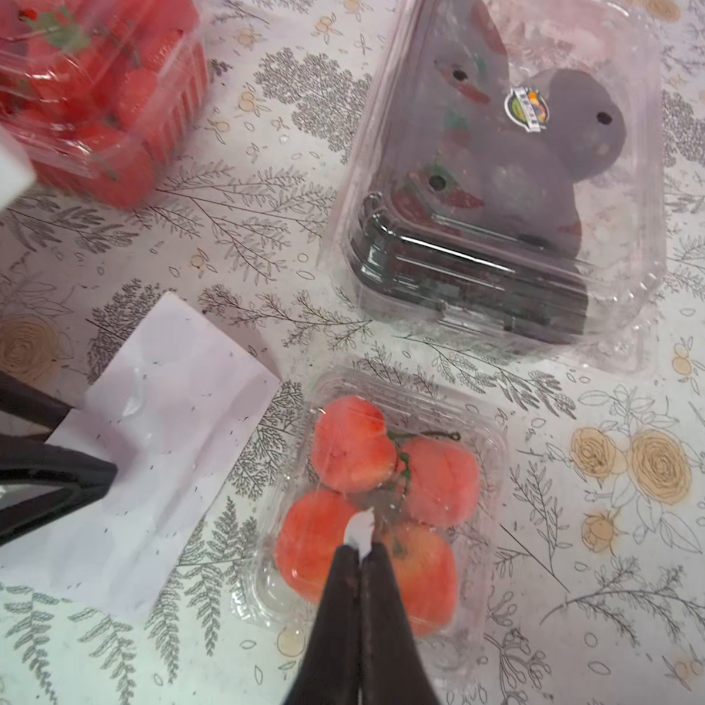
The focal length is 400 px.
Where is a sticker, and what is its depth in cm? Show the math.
Position in the image: (527, 111)
Edge pixels: (507, 94), (546, 121)
Size in the image = √((546 - 507)² + (121 - 94)²) = 47 px
Real size ≈ 2.4 cm
Distance from the camera = focal length × real size / size in the image = 400 × 2.4 / 47 = 20.4 cm
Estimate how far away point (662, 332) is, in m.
0.264
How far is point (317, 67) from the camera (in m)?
0.300
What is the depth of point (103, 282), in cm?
22.7
